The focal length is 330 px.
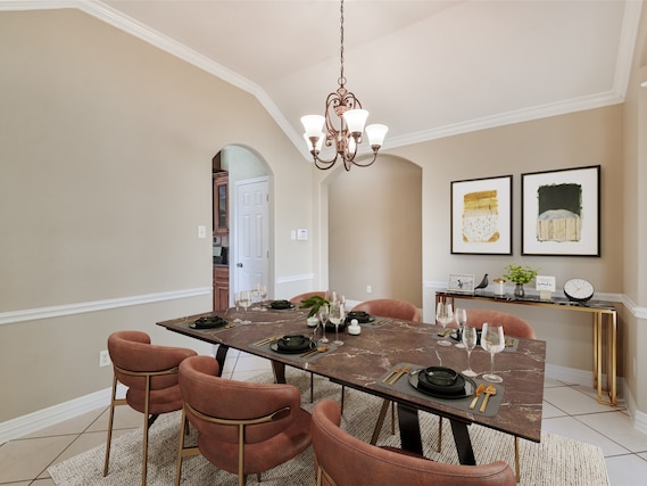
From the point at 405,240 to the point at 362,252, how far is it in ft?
2.80

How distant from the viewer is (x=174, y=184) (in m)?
3.30

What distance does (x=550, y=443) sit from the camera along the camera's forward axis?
7.04ft

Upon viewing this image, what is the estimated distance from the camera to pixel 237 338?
1.95 metres

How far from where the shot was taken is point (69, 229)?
2639mm

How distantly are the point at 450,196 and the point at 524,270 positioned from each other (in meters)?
1.12

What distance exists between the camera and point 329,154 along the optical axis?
15.9 feet

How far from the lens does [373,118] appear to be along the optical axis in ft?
13.1

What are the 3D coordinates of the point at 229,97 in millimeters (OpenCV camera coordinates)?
(-1069, -1659, 3790)

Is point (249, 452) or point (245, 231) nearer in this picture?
point (249, 452)

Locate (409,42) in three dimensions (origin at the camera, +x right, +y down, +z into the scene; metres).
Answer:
(0.80, -1.85, 3.00)

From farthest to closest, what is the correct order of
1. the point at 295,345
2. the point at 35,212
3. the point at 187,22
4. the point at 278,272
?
1. the point at 278,272
2. the point at 187,22
3. the point at 35,212
4. the point at 295,345

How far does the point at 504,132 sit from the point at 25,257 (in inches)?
170

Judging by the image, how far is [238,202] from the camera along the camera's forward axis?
5204 millimetres

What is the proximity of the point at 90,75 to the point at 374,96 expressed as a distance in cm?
265

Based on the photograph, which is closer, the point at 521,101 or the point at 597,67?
the point at 597,67

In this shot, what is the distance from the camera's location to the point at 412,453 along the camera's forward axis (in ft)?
4.47

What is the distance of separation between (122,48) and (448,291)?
12.6 feet

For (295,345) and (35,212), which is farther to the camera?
(35,212)

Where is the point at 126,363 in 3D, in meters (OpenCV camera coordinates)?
(-1.02, 0.63, 1.75)

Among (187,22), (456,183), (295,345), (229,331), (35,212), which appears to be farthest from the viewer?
(456,183)

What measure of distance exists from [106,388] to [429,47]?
13.5 feet

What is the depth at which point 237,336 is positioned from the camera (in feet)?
6.54
